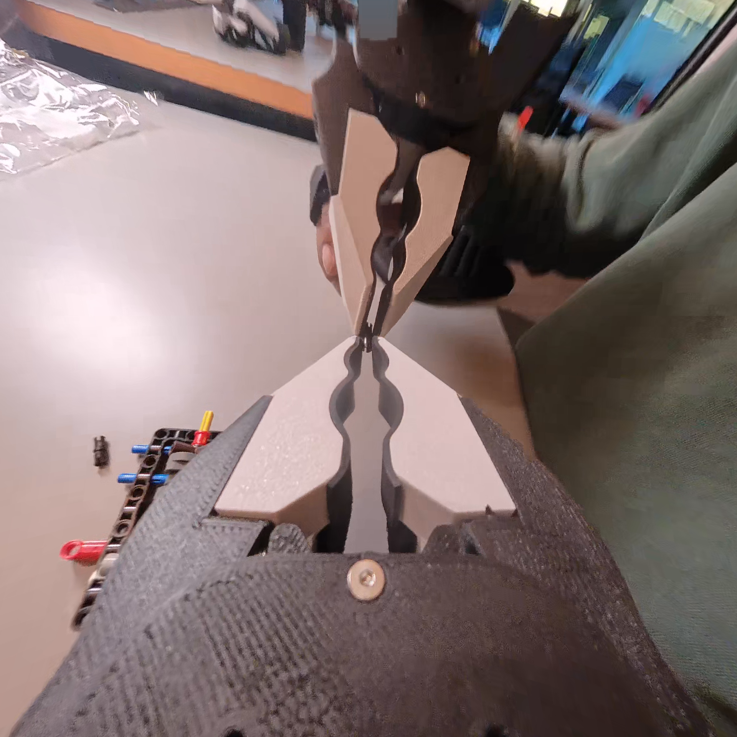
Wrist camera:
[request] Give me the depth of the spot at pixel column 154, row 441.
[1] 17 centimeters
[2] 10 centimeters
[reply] 1
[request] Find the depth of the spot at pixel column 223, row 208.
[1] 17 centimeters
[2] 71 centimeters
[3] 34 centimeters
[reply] 3
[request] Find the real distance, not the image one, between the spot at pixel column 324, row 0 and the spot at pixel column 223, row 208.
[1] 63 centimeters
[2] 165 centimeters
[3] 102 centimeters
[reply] 3
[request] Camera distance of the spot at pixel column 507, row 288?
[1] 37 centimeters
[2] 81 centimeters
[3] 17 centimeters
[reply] 1
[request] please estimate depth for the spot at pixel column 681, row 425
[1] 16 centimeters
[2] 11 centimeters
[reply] 1
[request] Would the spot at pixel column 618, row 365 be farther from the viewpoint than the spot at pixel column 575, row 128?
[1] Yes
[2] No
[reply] 2
